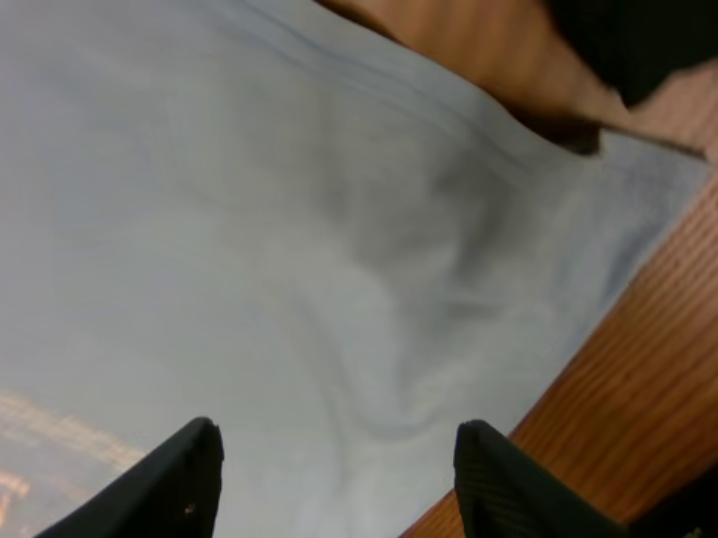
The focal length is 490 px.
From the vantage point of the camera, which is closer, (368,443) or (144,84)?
(144,84)

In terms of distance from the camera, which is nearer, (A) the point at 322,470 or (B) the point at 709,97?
(B) the point at 709,97

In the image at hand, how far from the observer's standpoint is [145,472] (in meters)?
0.067

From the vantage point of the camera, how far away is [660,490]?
0.195 metres

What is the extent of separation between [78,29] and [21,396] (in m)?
0.204

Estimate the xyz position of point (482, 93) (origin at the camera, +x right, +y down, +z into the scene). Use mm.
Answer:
(34, -49, 137)

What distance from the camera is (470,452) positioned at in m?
0.086

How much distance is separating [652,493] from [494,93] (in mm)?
172

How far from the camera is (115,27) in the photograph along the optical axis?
0.140 m

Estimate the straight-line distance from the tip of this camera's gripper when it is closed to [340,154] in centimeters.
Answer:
9.1

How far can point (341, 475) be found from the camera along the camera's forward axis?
0.811 feet

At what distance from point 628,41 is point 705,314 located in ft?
0.332

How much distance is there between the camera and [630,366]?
0.183 meters

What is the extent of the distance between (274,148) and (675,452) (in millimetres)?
200

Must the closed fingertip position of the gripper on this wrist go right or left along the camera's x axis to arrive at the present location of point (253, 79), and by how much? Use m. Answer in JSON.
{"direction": "left", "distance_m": 0.027}

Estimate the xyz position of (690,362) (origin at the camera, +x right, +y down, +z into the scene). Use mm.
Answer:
(119, 34, 178)

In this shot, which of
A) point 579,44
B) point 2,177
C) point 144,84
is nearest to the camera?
point 579,44

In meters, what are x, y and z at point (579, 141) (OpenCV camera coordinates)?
(0.063, -0.037, 0.141)

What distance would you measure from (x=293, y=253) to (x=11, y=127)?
0.108 metres

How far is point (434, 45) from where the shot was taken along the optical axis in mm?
132

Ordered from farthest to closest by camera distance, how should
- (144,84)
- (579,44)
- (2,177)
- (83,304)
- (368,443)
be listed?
(368,443) > (83,304) > (2,177) > (144,84) > (579,44)

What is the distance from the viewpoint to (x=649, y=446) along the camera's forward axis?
0.671ft

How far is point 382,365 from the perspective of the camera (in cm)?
20.0

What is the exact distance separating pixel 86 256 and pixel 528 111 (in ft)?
0.562

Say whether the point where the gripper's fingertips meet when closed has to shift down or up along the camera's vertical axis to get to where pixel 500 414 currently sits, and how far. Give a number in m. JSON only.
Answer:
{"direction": "down", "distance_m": 0.027}

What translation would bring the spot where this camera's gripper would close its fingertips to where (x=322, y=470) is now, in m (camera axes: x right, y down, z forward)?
(-0.014, 0.068, 0.152)

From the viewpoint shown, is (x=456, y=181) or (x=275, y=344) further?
(x=275, y=344)
